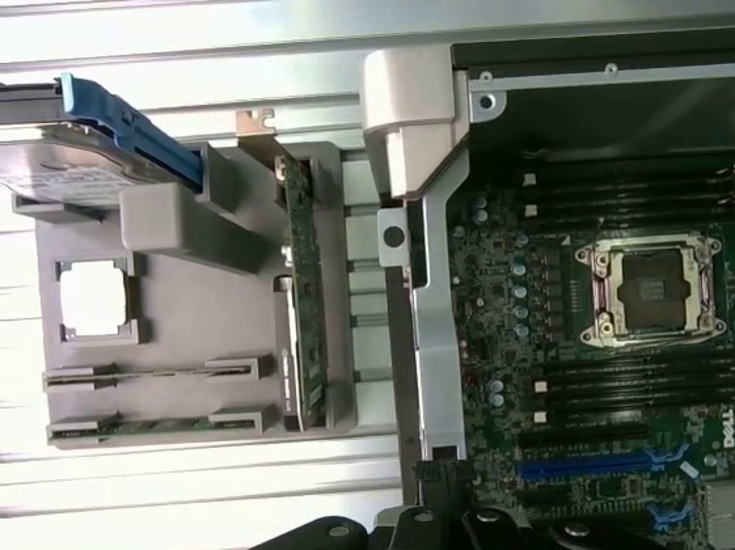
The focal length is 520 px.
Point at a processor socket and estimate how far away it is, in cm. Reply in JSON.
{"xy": [650, 280], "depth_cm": 35.2}
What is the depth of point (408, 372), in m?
0.356
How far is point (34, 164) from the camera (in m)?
0.250
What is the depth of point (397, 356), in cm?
35.8
